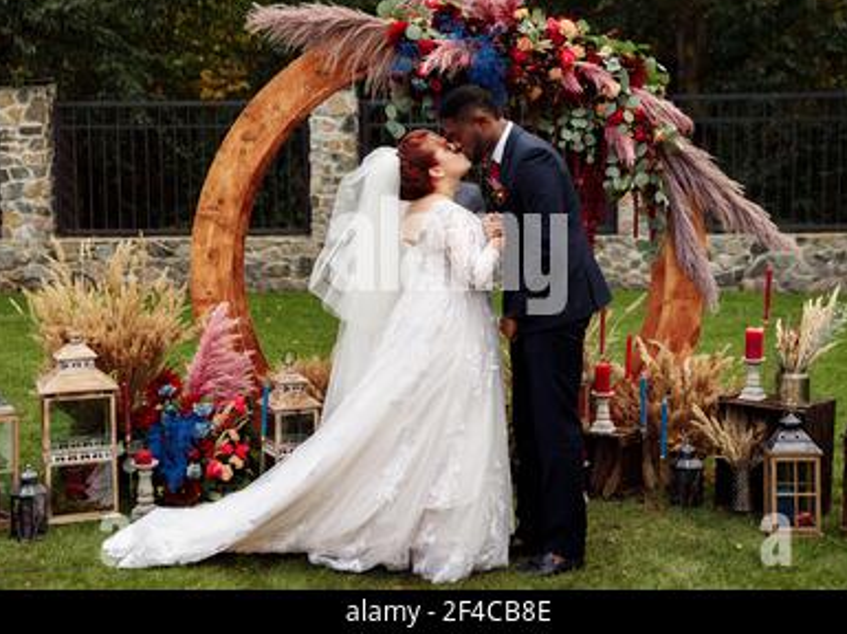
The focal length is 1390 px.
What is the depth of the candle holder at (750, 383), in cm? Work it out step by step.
Opposite edges: (753, 360), (752, 401)
Physical span ≈ 19.2 cm
Span in pixels = √((753 - 752)² + (401 - 360)²) = 41 px
Depth = focal length · physical span / span in pixels = 1390 · 19.2 / 41 = 650.9 cm
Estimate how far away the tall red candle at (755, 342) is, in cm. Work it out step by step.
Opposite edges: (754, 326), (753, 361)
Physical span ≈ 16.2 cm
Span in pixels = √((754 - 753)² + (361 - 326)²) = 35 px
Depth = focal length · physical span / span in pixels = 1390 · 16.2 / 35 = 643.4 cm
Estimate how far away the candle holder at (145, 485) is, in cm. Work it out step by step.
Opposite edges: (141, 463), (140, 517)
Physical span ≈ 23.8 cm
Span in pixels = √((141 - 140)² + (517 - 463)²) = 54 px
Depth = focal length · physical span / span in pixels = 1390 · 23.8 / 54 = 612.6 cm
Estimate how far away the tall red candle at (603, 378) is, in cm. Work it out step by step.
Opposite edges: (603, 359), (601, 392)
Physical span ≈ 15.6 cm
Span in pixels = √((603 - 601)² + (392 - 359)²) = 33 px
Depth = focal length · physical span / span in pixels = 1390 · 15.6 / 33 = 657.1 cm
